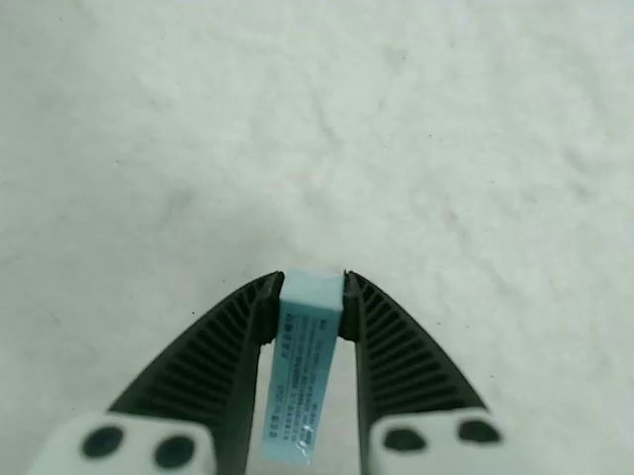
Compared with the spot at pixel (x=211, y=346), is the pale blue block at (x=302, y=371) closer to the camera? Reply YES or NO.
NO
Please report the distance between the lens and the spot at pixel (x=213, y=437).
7.6 centimetres
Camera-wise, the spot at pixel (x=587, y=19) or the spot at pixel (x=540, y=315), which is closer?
The spot at pixel (x=587, y=19)
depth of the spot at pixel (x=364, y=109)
15.7 centimetres
